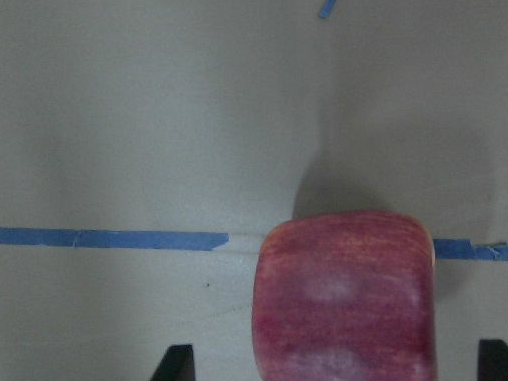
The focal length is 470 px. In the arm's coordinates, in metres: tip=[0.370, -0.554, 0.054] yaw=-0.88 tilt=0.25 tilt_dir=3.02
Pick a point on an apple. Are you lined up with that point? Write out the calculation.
Apple: at (344, 315)
Going straight down, the gripper lands at: (333, 352)
Error right in the image ~ 0.004 m
Error up in the image ~ 0.017 m
Image right, in the arm's axes = (cos(yaw), sin(yaw)) = (cos(-0.88), sin(-0.88)) = (0.637, -0.771)
Image up, in the arm's axes = (-sin(yaw), cos(yaw)) = (0.771, 0.637)
Move = error right * image right + error up * image up = 0.004 * (0.637, -0.771) + 0.017 * (0.771, 0.637) = (0.016, 0.008) m
Target = tip + move = (0.370, -0.554) + (0.016, 0.008) = (0.386, -0.546) m
Length of the move = sqrt(0.016**2 + 0.008**2) = 0.018 m
Lined up (within 0.02 m)? 0.018 < 0.02, so yes
